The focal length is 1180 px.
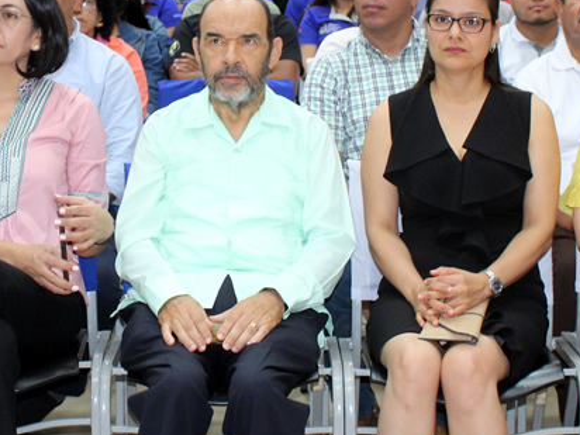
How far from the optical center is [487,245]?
9.04ft

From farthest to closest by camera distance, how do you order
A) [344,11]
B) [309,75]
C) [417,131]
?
1. [344,11]
2. [309,75]
3. [417,131]

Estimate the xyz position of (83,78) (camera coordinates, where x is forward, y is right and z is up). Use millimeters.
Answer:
(3668, -652, 440)

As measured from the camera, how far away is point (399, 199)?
2.80 metres

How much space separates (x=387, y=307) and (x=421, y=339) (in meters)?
0.20

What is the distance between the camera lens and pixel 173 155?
2753mm

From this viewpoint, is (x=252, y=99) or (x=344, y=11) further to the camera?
(x=344, y=11)

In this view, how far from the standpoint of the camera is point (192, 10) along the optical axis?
16.0ft

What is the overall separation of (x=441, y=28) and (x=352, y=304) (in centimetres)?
68

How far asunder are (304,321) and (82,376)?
526 millimetres

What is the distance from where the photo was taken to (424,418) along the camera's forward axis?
2.46 metres

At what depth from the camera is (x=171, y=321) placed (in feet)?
8.23

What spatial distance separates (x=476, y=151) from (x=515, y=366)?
0.50 meters

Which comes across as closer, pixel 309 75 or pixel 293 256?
pixel 293 256

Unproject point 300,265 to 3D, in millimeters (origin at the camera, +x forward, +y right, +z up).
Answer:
(2643, 22, -106)

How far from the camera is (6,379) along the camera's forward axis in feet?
8.14

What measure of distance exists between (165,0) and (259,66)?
3749mm

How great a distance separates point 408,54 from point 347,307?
101cm

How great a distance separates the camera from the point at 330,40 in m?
4.18

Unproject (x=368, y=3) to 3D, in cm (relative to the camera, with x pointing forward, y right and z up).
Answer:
(358, 24, 65)

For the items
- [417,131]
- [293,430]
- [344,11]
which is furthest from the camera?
[344,11]

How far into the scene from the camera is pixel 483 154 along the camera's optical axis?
107 inches

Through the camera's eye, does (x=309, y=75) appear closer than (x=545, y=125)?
No
